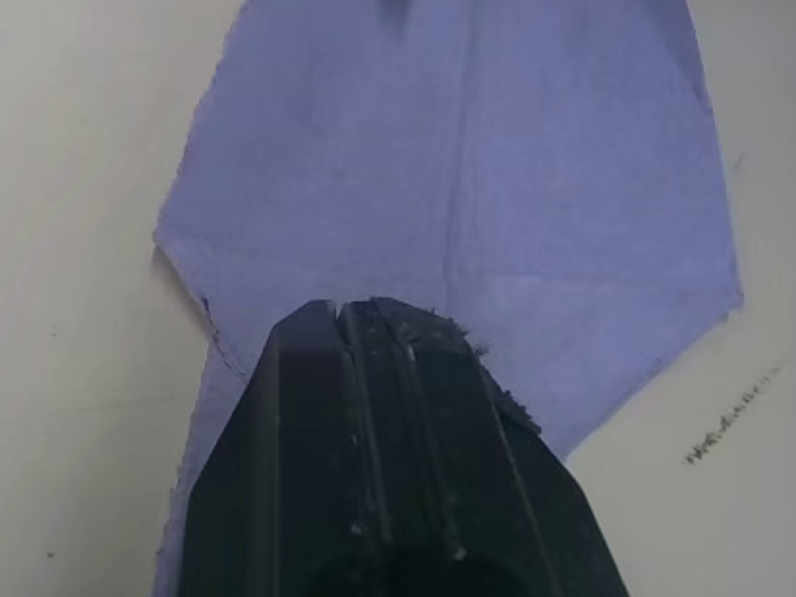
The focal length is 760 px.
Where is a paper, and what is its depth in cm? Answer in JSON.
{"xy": [429, 130], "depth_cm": 11.9}
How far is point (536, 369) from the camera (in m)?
0.100
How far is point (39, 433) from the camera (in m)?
0.107
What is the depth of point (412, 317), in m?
0.080
